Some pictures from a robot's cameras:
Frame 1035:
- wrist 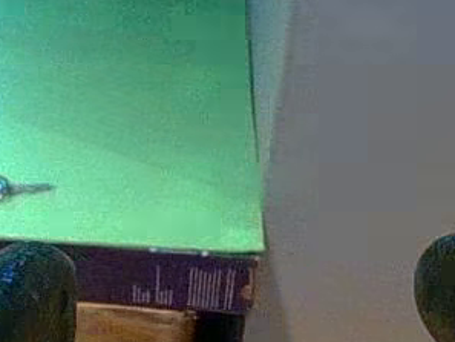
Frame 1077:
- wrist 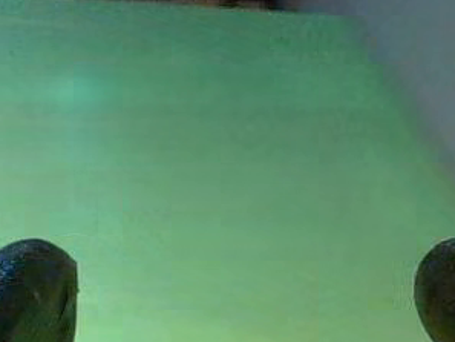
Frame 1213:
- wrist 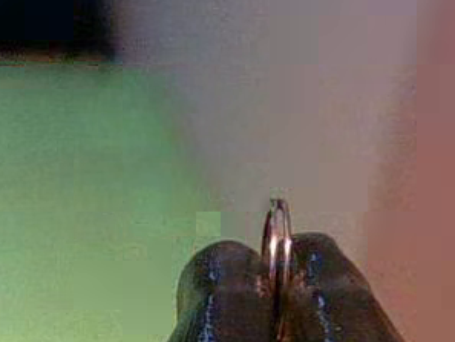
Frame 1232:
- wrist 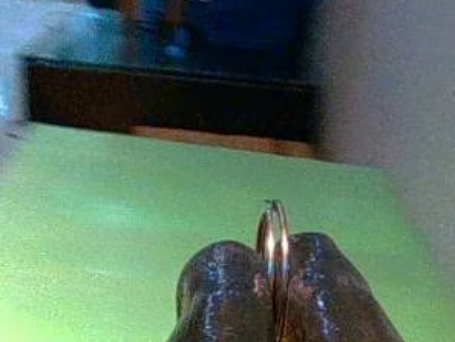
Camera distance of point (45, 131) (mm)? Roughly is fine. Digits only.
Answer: 758
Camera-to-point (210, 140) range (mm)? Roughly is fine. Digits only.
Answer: 1049
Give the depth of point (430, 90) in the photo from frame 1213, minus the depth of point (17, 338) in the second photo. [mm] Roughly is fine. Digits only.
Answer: 197
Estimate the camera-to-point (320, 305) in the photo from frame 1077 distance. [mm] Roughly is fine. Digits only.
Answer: 319
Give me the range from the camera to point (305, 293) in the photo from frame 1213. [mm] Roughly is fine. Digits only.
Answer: 78
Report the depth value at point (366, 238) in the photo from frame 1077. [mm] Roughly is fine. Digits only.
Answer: 362
